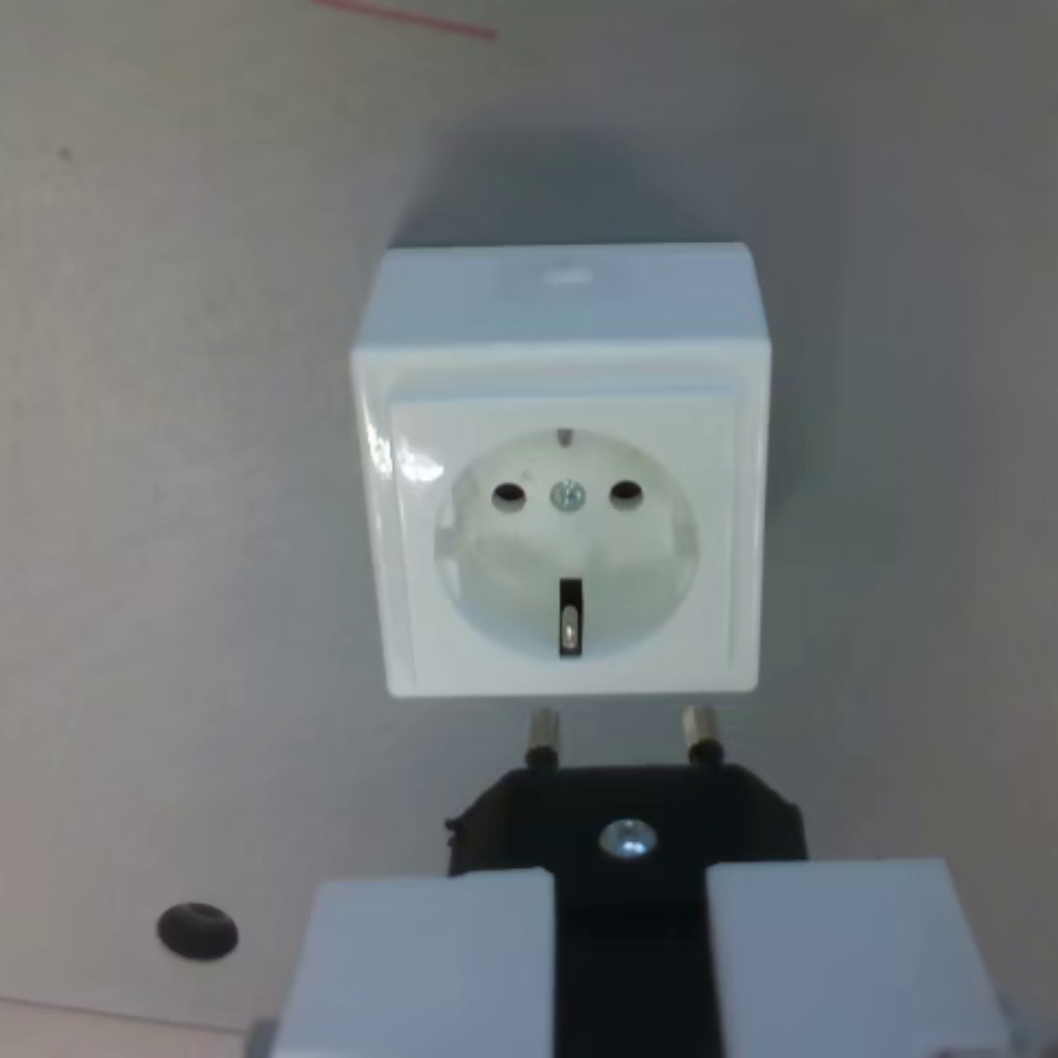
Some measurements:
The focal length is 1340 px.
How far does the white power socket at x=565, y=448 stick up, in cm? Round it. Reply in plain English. I'd say 5 centimeters.
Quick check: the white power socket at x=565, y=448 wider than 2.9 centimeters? yes
